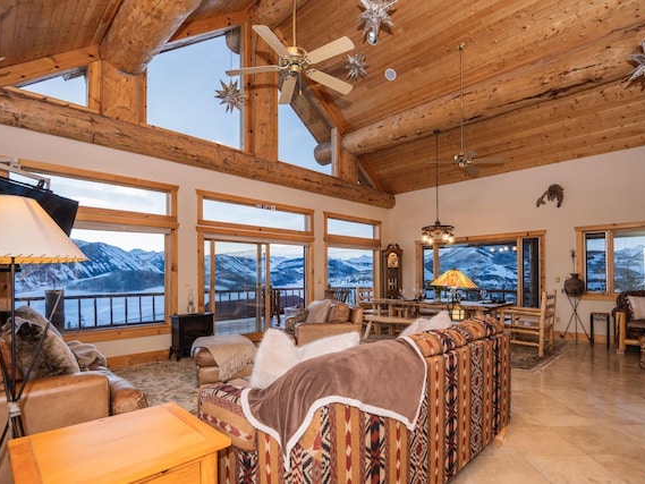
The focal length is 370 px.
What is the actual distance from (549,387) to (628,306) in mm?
2822

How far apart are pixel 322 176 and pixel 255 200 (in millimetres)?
1707

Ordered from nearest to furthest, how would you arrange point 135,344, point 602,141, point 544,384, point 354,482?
point 354,482, point 544,384, point 135,344, point 602,141

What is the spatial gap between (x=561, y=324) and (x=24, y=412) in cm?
788

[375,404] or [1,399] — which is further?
[1,399]

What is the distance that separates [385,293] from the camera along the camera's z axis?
29.9ft

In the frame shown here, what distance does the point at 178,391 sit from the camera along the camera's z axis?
405cm

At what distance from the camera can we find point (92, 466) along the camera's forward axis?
1.26 meters

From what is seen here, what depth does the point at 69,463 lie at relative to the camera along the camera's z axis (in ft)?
4.22

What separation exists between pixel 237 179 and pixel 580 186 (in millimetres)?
6349

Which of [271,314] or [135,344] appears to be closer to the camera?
[135,344]

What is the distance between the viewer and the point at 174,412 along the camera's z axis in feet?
5.63

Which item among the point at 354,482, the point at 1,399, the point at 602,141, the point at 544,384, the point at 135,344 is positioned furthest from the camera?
the point at 602,141

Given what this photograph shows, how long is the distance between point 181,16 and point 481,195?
659 centimetres

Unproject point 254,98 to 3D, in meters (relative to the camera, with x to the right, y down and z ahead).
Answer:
(-1.25, -2.65, 6.83)

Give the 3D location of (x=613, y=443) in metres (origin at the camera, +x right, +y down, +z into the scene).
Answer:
(2.22, 1.53, 2.74)

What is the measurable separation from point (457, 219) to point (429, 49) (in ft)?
12.4

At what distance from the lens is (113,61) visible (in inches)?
200

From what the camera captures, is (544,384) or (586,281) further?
(586,281)

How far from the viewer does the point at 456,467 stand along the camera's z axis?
226 cm

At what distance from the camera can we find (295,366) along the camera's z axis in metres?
1.69

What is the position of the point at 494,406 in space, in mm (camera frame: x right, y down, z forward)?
(1275, 1215, 2689)

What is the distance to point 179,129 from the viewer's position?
233 inches
